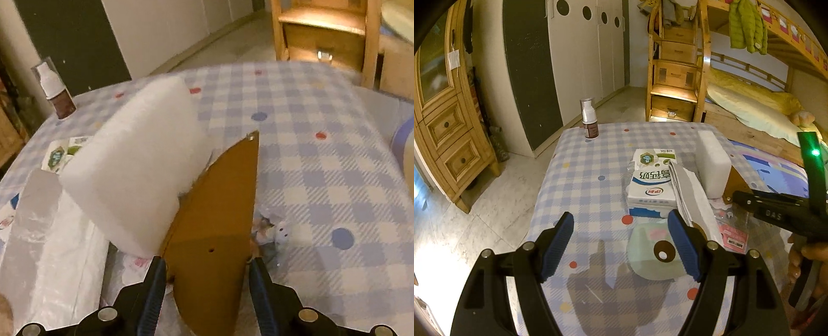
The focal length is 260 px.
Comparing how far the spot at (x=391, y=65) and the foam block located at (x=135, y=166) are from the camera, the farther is the spot at (x=391, y=65).
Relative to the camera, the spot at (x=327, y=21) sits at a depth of 96.3cm.
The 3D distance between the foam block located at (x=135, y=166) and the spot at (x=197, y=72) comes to 24.4cm.
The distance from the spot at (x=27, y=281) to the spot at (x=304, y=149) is 21.1cm.
